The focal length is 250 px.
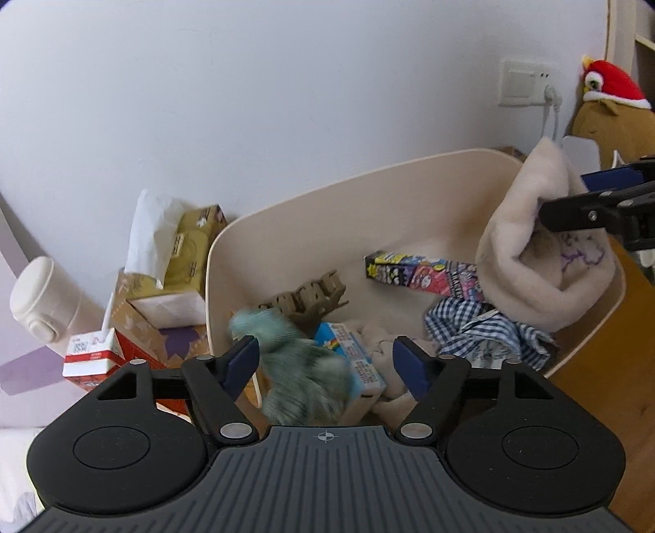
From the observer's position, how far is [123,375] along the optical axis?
0.225ft

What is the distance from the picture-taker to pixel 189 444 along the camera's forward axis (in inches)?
1.87

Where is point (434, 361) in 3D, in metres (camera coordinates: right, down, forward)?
(0.042, 0.035, 0.091)

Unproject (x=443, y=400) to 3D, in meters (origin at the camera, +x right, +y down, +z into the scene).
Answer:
(0.036, 0.040, 0.067)

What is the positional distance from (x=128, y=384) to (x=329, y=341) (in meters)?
0.128

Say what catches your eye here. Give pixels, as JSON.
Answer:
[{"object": "teal toy", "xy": [303, 369]}]

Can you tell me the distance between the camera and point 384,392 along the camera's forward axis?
0.145 m

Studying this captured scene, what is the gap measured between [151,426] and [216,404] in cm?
2.3

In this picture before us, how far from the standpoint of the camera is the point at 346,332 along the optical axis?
17.2 cm

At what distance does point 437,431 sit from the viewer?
0.055 meters

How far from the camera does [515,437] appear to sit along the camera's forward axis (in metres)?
0.043

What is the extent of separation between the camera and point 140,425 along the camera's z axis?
49 millimetres

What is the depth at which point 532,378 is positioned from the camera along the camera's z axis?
0.065 meters

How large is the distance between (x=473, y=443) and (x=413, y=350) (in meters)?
0.060
